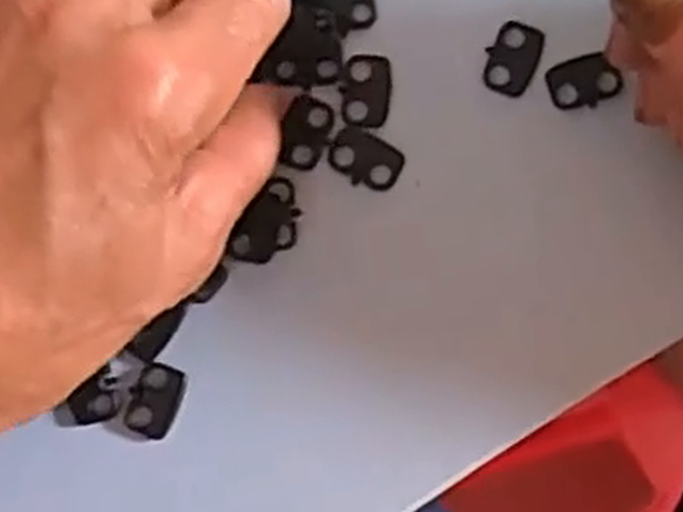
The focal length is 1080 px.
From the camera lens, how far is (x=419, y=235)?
27.3 cm

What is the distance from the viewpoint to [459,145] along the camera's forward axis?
0.888ft

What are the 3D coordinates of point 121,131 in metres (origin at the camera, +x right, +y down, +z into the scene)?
(-0.040, -0.022, 0.196)

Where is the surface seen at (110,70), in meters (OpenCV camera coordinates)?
(-0.042, -0.033, 0.196)

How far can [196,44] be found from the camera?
8.24 inches

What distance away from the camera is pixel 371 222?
272mm

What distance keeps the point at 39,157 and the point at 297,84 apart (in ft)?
0.31

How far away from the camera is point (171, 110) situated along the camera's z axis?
0.20 metres

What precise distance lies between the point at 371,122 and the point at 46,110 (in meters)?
0.10

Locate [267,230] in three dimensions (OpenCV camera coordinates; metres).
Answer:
(-0.018, -0.006, 0.270)

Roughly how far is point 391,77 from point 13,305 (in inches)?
4.66

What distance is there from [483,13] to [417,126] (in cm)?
3.3

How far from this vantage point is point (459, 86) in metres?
0.27

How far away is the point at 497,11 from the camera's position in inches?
10.69

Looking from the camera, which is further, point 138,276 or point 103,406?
point 103,406

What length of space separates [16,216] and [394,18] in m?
0.12

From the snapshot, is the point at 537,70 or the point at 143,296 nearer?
the point at 143,296

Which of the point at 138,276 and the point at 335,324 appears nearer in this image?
the point at 138,276

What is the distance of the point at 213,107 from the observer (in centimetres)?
20.9

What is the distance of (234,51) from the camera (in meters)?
0.22
